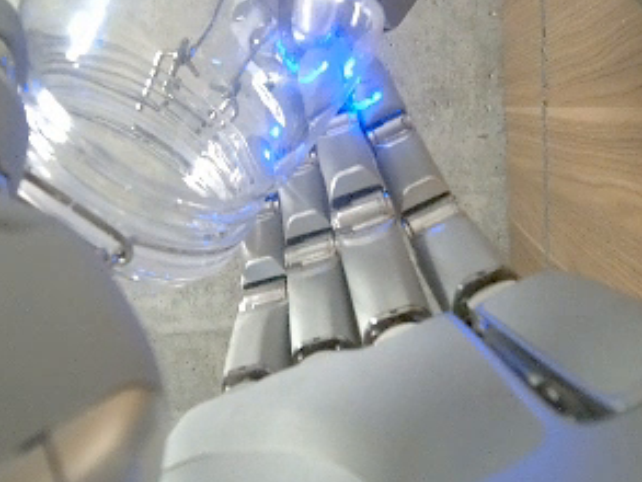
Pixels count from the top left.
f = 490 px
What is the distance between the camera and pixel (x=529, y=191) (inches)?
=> 29.2 in
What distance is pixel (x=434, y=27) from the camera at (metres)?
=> 0.837 m
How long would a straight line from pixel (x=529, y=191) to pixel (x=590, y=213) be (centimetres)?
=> 23.5 cm
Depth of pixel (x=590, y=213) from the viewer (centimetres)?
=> 51.4 cm
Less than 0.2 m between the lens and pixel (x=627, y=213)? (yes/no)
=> no
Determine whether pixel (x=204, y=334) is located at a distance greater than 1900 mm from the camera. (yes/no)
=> no
